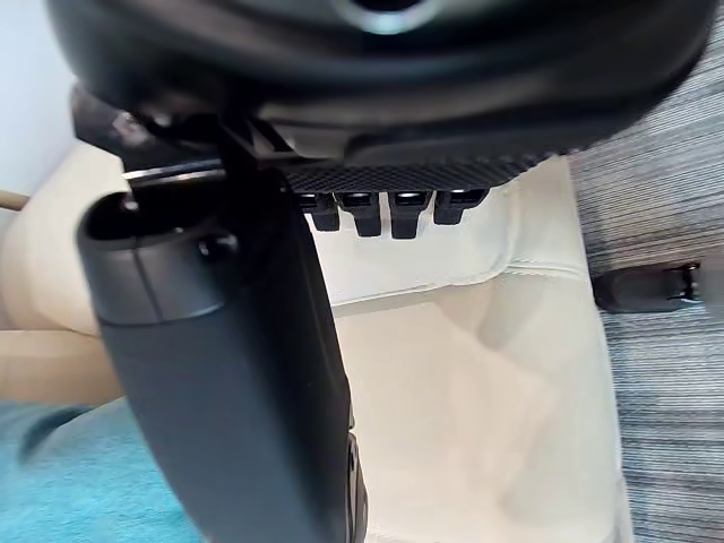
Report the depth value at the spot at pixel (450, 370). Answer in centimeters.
Estimated at 26.3 cm.

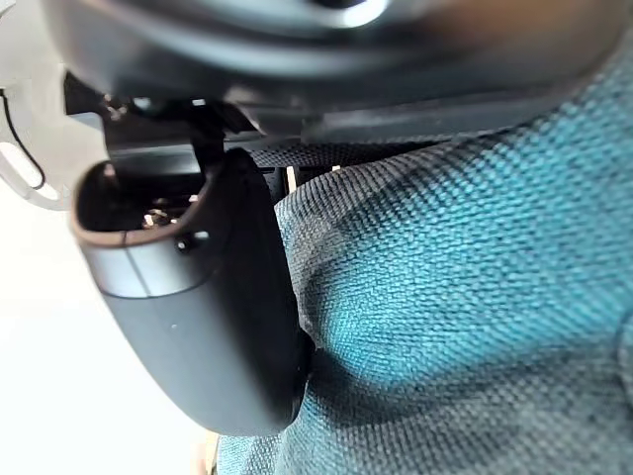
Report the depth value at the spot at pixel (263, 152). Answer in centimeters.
Estimated at 7.3 cm.

